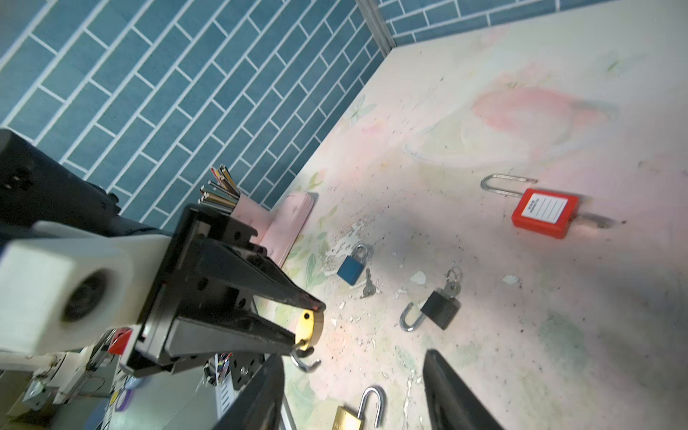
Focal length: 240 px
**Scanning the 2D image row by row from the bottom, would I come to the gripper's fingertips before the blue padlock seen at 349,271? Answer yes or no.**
Yes.

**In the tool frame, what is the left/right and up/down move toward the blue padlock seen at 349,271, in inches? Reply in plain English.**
Move 0.1 inches to the right and 5.6 inches down.

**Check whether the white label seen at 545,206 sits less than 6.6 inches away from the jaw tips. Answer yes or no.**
no

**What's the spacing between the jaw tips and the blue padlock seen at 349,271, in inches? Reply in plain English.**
My estimate: 11.2 inches.

